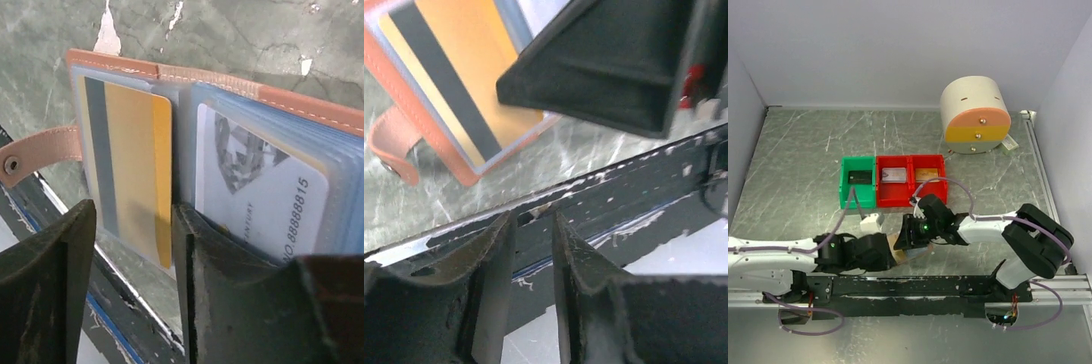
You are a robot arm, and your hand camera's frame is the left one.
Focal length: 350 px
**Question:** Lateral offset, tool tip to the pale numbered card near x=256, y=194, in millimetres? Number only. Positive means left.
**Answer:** -35

